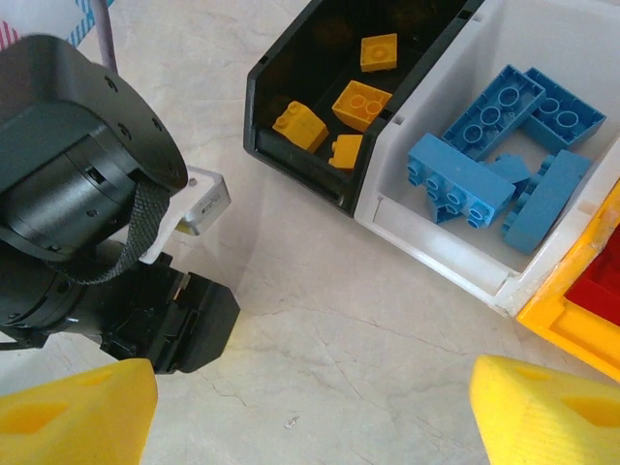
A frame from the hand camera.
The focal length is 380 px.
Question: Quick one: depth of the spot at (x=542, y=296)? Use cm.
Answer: 20.4 cm, roughly.

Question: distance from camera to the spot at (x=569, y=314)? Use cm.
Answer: Roughly 20.3 cm.

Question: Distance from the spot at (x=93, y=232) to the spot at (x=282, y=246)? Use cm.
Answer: They're about 18.3 cm apart.

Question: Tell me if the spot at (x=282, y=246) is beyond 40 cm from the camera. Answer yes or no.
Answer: no

